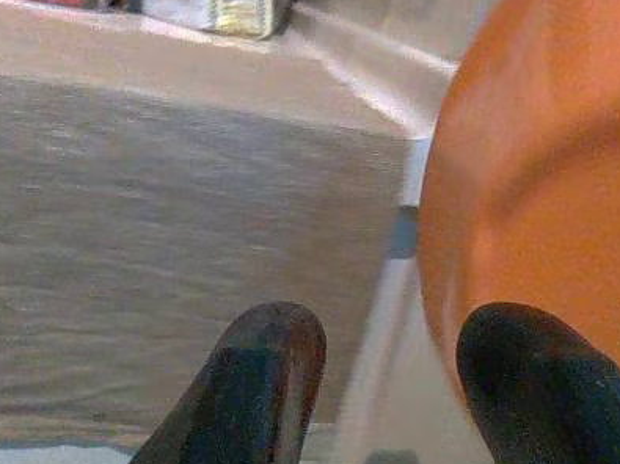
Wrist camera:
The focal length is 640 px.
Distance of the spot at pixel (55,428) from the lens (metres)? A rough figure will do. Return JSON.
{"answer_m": 0.32}
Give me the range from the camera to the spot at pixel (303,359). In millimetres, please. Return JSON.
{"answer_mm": 88}
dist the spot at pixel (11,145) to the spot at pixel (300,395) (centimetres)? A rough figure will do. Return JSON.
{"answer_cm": 20}
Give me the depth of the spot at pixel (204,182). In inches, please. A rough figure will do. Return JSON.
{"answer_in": 10}
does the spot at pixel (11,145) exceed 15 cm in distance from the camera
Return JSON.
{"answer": true}
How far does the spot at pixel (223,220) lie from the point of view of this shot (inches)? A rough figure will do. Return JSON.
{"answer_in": 11}
